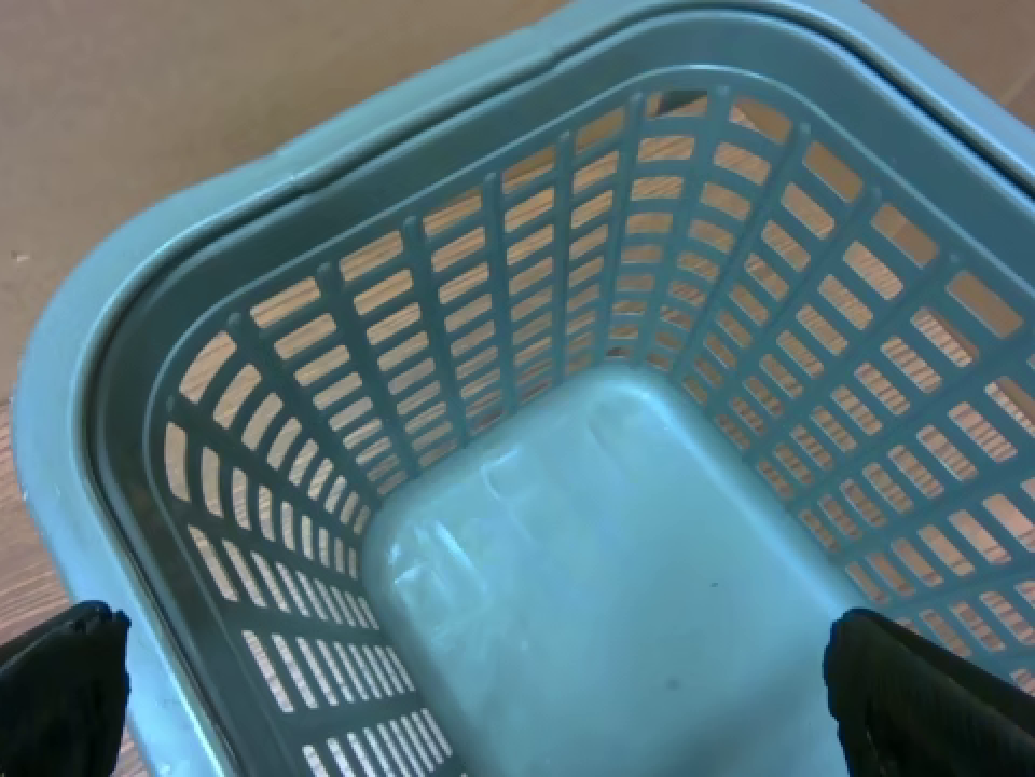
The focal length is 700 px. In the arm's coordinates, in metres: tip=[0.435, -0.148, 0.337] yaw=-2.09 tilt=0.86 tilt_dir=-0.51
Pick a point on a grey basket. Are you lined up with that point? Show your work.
Grey basket: pixel (93, 389)
Going straight down, the gripper lands at: (497, 689)
Offset right in the picture ≈ -0.100 m
Offset up in the picture ≈ 0.063 m
Picture right, in the arm's axes = (cos(yaw), sin(yaw)) = (cos(-2.09), sin(-2.09)) = (-0.496, -0.868)
Picture up, in the arm's axes = (-sin(yaw), cos(yaw)) = (0.868, -0.496)
Move = offset right × picture right + offset up × picture up = -0.100 × (-0.496, -0.868) + 0.063 × (0.868, -0.496) = (0.104, 0.056) m
Goal = tip + move = (0.435, -0.148) + (0.104, 0.056) = (0.539, -0.092) m
Length of the move = √(0.104² + 0.056²) = 0.118 m
Lined up (within 0.02 m)? 0.118 ≥ 0.02, so no
